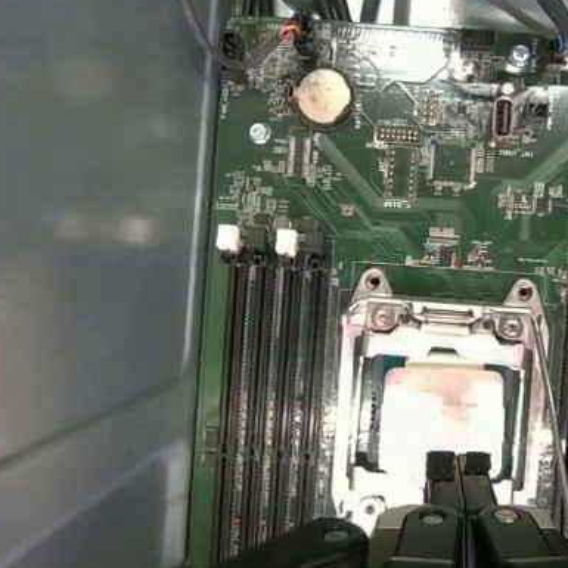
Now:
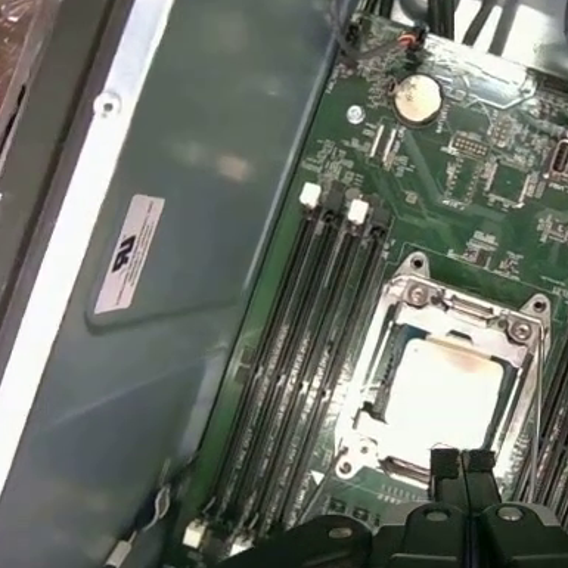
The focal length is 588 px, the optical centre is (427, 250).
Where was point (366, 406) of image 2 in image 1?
[359, 458]
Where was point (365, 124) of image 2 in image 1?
[273, 141]
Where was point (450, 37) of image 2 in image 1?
[346, 18]
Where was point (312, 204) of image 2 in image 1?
[233, 248]
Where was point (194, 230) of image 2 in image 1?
[69, 322]
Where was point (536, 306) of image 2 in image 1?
[521, 294]
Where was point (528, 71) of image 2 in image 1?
[441, 32]
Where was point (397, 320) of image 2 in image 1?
[367, 353]
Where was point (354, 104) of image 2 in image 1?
[255, 121]
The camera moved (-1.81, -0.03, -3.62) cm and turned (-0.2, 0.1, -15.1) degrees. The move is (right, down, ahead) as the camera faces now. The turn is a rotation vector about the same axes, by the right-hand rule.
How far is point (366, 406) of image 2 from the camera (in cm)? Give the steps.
In image 1: (359, 458)
Lens distortion: small
Corrected for the turn = (359, 458) rotated by (0.2, -0.1, 15.1) degrees = (307, 431)
Shift in x = 307 - 366 = -59 px
Pixels from centre = 307 - 427 = -120 px
Depth = (focal length · move right - pixels from centre · move ahead) / shift = (588 · (-1.81) - (-120) · (-3.62)) / (-59) = (-1064.28 - 434.4) / (-59) = -1498.68 / (-59) = 25.4 cm
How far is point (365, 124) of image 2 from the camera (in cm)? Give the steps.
In image 1: (273, 141)
Lens distortion: small
Corrected for the turn = (273, 141) rotated by (0.2, -0.1, 15.1) degrees = (306, 102)
Shift in x = 306 - 365 = -59 px
Pixels from centre = 306 - 427 = -121 px
Depth = (focal length · move right - pixels from centre · move ahead) / shift = (588 · (-1.81) - (-121) · (-3.62)) / (-59) = (-1064.28 - 438.02) / (-59) = -1502.3 / (-59) = 25.5 cm
